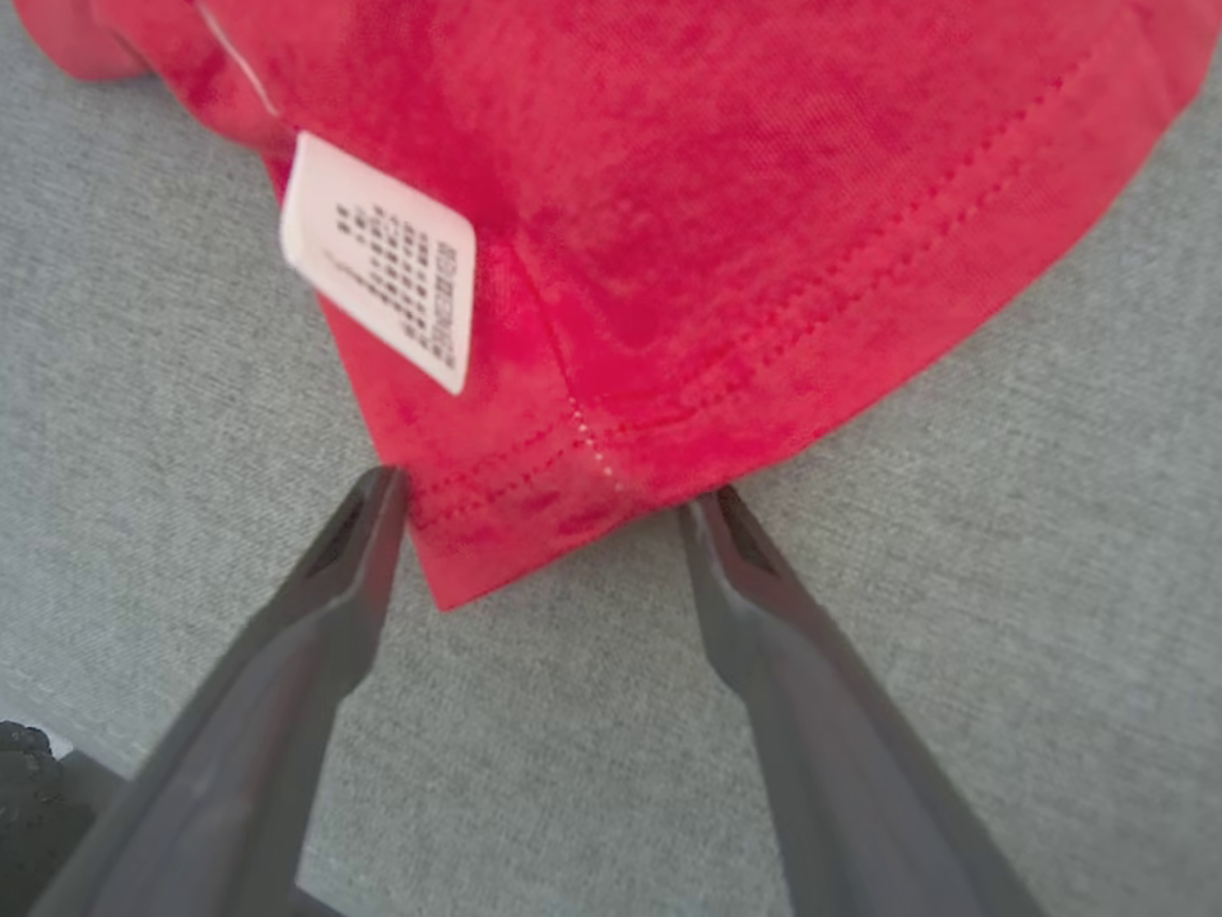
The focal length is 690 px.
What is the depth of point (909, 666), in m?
0.093
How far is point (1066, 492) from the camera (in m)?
0.091
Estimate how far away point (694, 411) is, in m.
0.094
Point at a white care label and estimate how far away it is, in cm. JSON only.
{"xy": [381, 259], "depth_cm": 7.8}
